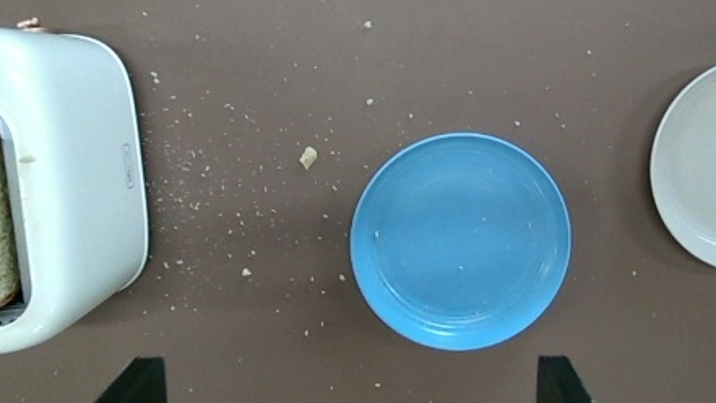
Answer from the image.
Suppose the robot wants the toaster at (54,91) to leave its view as fast as possible. Should it rotate the camera right or left? right
To push the toaster at (54,91) away from the gripper, which side of it should your hand go on, left or right, as seen from the camera? right
